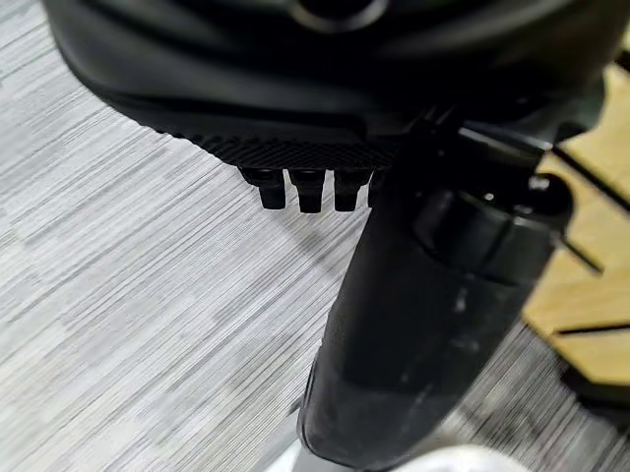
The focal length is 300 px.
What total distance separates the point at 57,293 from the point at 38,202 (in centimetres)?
23.5

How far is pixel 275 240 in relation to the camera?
640 mm

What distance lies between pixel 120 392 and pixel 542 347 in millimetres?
794

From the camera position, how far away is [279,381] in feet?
1.80

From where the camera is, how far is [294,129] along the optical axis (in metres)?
0.06

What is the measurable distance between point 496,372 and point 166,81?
0.67 m

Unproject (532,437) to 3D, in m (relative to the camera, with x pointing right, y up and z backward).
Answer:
(0.357, -0.331, -0.527)

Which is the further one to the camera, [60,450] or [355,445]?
[60,450]

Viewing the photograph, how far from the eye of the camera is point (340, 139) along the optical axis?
0.218ft

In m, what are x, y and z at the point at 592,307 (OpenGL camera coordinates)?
(0.351, -0.076, -0.399)

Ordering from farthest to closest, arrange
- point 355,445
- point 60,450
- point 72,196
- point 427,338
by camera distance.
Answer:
point 72,196 → point 60,450 → point 355,445 → point 427,338

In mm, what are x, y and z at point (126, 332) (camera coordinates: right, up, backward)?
(-391, -158, -570)

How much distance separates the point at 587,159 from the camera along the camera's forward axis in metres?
0.28

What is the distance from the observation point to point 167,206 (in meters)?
0.66

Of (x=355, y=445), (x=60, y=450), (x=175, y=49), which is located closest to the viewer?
(x=175, y=49)

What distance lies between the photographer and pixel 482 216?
5.2cm

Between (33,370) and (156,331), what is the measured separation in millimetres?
227

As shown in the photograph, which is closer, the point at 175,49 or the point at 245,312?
the point at 175,49

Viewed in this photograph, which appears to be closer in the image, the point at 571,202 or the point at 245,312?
the point at 571,202

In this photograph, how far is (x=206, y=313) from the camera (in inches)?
23.11

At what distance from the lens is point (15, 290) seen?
1.939 feet

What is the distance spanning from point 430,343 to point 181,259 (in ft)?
2.12

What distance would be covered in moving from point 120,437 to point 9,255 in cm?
45.9
